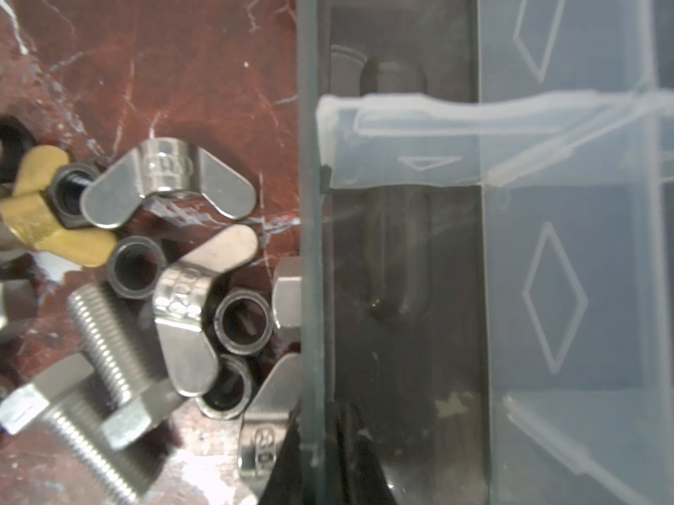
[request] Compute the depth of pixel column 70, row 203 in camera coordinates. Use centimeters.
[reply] Around 9.6 centimeters.
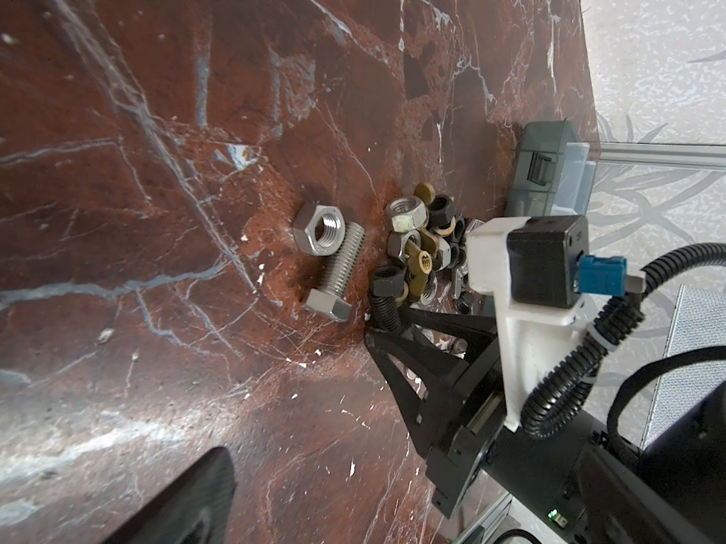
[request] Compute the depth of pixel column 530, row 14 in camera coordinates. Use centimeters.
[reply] Around 31.5 centimeters.
